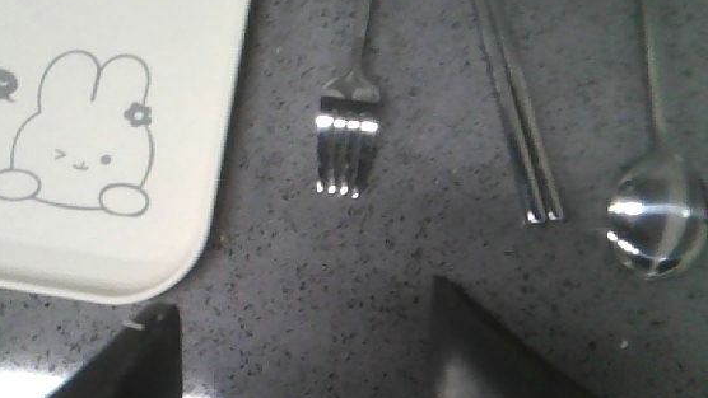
Quick one: is the gripper right or left of the chopsticks at column 516, row 113 in the frame? -> left
To line up with the gripper, should the grey bunny drawing at column 79, row 136 travel right or left across the picture? -> right
Does the fork at column 350, row 126 lie to the right of the claw here? Return a boolean. -> true
Keeping the grey bunny drawing at column 79, row 136 where it is, which way must the spoon at column 656, row 215 be moved to reach it, right or left? -> left
Tell me if the chopsticks at column 516, row 113 is up or down from the spoon at column 656, row 215 in this photo. -> up
vertically in the picture, does the spoon at column 656, row 215 go down or up to reach the grey bunny drawing at column 79, row 136? -> up
Answer down or up: on screen, which way is the spoon at column 656, row 215 from the fork at column 350, row 126? -> down
